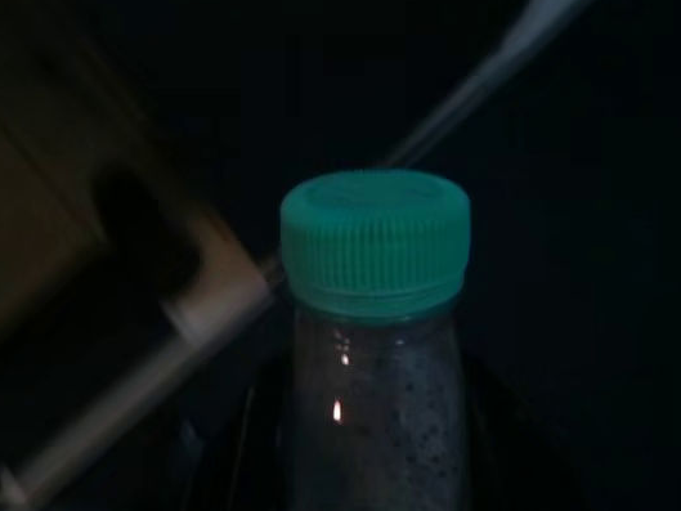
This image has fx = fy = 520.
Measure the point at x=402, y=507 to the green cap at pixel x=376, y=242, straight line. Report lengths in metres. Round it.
Straight line: 0.04 metres.
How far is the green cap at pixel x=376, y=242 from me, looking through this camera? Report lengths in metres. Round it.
Approximately 0.07 metres.
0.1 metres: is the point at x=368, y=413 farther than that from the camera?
nope
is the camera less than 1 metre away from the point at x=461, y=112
yep
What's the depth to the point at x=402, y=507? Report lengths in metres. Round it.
That's 0.08 metres.
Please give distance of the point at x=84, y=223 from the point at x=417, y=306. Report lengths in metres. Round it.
Somewhere around 0.76 metres.
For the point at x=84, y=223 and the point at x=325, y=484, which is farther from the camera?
the point at x=84, y=223
